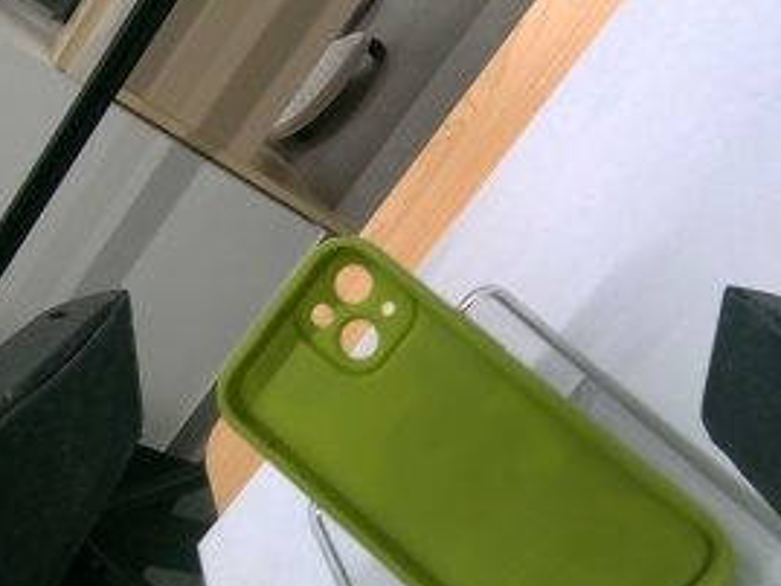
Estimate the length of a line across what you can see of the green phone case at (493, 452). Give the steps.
Physical size ≈ 7.6 cm
Edge pixels: (395, 572), (548, 386)
Apparent size = √((548 - 395)² + (572 - 386)²) = 241 px
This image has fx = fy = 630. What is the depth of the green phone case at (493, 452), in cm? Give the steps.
Depth = focal length × physical size / apparent size = 630 × 7.6 / 241 = 19.9 cm
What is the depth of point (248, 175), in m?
1.392
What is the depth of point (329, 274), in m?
0.206
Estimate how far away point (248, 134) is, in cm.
137.1
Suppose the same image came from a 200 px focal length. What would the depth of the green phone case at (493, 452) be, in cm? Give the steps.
Depth = focal length × physical size / apparent size = 200 × 7.6 / 241 = 6.3 cm
